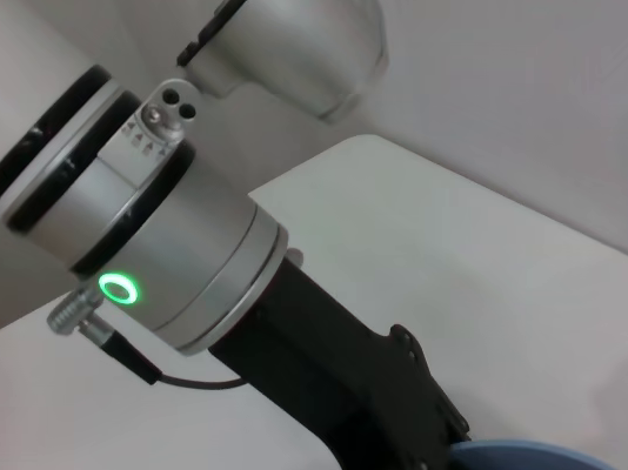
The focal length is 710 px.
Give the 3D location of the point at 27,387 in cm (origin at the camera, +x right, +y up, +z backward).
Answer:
(-22.5, -12.0, -56.4)

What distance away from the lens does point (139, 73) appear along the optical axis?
147.1cm

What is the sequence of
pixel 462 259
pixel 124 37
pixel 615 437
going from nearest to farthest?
pixel 615 437 < pixel 462 259 < pixel 124 37

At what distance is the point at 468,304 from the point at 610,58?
0.182 m

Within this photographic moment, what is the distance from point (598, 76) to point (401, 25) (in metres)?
0.192

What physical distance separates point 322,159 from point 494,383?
1.149 ft

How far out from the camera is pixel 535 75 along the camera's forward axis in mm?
475

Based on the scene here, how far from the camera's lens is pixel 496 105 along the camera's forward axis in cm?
52.8

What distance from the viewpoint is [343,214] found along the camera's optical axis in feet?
2.068

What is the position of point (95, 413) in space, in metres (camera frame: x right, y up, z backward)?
(-0.157, -0.128, -0.516)

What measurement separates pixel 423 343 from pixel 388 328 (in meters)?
0.030

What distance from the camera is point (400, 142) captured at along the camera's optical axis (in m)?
0.695

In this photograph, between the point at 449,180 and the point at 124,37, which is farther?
the point at 124,37

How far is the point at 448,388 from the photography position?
44.0 cm

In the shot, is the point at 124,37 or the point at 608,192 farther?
the point at 124,37

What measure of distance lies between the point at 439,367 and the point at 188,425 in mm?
170

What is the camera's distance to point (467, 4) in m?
0.494

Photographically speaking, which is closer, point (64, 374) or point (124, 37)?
point (64, 374)

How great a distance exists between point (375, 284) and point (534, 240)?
12.2 centimetres

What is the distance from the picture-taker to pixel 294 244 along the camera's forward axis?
0.612 meters

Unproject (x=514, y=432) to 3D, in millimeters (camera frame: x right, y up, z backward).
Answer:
(112, -111, -405)

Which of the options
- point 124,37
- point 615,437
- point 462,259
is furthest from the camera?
point 124,37

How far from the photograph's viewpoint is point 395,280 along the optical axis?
537 millimetres
